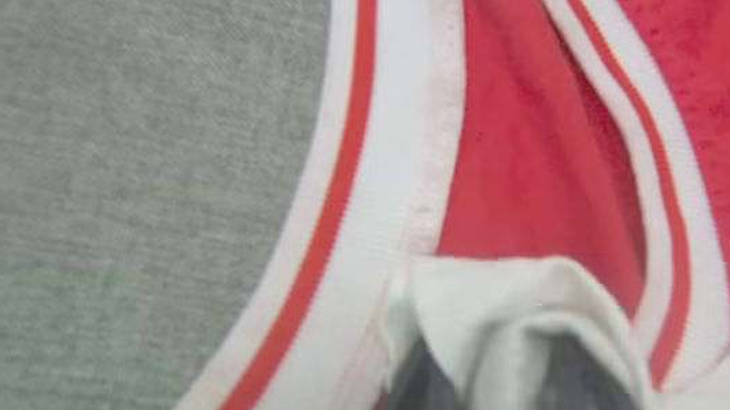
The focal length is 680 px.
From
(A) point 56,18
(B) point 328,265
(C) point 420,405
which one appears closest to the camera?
(C) point 420,405

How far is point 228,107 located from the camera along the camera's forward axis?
118 mm

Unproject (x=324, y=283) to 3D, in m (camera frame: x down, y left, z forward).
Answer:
(0.012, 0.006, 0.103)

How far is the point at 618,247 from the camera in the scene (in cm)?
10.6

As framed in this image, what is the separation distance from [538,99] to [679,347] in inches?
2.02

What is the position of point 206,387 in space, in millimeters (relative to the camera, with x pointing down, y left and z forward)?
(25, 21, 96)

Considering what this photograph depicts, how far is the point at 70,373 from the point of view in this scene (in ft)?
0.32

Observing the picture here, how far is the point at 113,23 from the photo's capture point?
125 mm

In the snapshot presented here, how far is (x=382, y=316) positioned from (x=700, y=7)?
0.09m

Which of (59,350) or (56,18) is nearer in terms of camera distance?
(59,350)

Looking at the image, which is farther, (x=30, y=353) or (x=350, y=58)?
(x=350, y=58)

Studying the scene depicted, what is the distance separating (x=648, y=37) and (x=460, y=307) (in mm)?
71

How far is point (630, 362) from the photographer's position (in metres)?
0.09

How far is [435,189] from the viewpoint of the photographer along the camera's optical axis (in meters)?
0.11

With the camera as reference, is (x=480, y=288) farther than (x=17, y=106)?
No

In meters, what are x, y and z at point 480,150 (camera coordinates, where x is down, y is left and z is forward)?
(-0.010, -0.020, 0.116)

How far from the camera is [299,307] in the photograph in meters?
0.10

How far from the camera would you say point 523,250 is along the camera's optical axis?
106 mm

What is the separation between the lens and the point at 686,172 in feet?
0.37

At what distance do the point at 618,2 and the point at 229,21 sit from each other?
0.07 meters

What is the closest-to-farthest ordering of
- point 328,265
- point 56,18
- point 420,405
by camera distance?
point 420,405 < point 328,265 < point 56,18

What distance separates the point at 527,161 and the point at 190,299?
57mm
